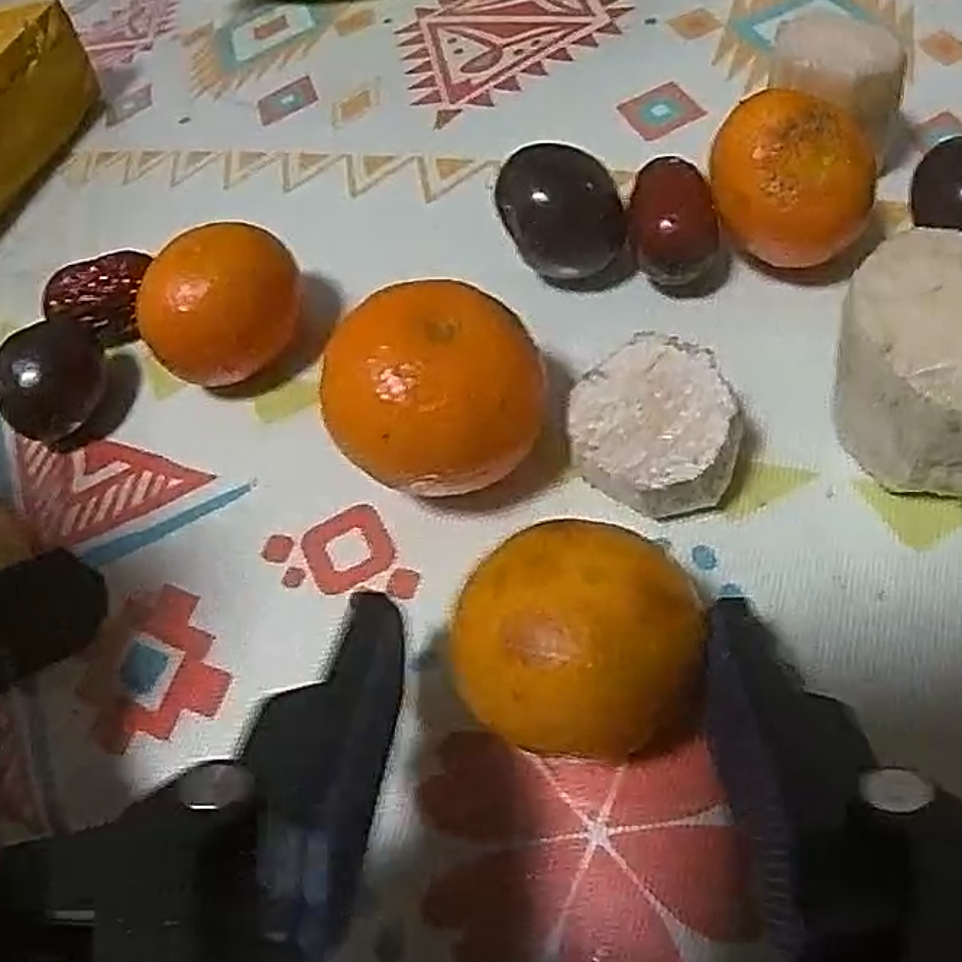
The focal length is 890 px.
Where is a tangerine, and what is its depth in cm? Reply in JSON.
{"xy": [577, 637], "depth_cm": 10.5}
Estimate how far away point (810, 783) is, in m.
0.080
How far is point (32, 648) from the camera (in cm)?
12.7
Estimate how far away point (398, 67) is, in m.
0.248
